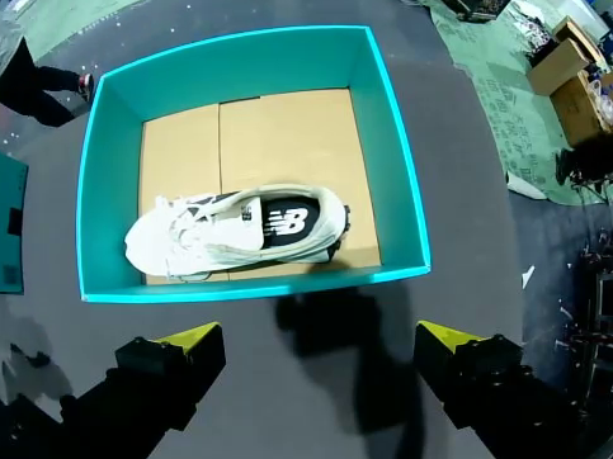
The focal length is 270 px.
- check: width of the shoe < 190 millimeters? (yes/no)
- Yes
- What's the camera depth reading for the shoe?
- 269 millimeters
